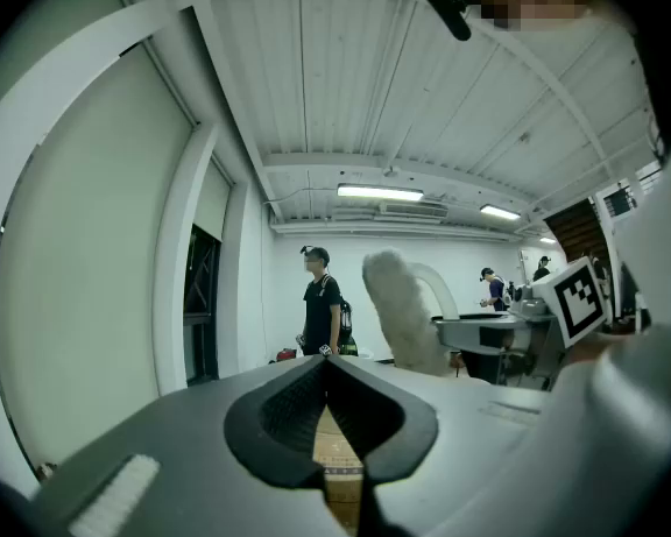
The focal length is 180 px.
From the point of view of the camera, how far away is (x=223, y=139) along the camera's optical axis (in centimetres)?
118.3

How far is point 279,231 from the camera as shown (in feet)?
9.824

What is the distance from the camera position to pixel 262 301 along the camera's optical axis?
234.2 cm

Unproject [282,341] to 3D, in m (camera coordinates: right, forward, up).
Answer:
(-0.911, 2.814, -1.270)

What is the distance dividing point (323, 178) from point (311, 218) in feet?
3.708

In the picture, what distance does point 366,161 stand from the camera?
186.5 centimetres

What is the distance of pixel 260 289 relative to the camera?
2276 mm

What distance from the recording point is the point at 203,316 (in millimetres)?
1354

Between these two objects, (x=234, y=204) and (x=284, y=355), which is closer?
(x=234, y=204)

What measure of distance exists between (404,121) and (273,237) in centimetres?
262.2

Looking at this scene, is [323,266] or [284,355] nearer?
[323,266]

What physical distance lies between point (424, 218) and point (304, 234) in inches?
89.57

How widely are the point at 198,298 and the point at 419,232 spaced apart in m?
3.962

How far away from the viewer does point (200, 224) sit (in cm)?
127.4

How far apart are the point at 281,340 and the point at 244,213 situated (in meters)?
2.145

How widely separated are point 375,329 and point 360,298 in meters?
0.638

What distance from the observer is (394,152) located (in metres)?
1.582

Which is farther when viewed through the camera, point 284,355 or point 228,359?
point 284,355

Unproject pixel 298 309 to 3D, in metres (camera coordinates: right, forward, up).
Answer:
(-0.643, 2.991, -0.718)

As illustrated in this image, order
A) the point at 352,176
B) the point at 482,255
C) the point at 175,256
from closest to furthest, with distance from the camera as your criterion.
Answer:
1. the point at 175,256
2. the point at 352,176
3. the point at 482,255

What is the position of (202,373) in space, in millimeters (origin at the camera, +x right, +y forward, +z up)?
(-1324, 1322, -1045)

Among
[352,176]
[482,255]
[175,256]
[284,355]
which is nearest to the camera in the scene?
[175,256]

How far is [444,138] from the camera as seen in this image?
1.546m
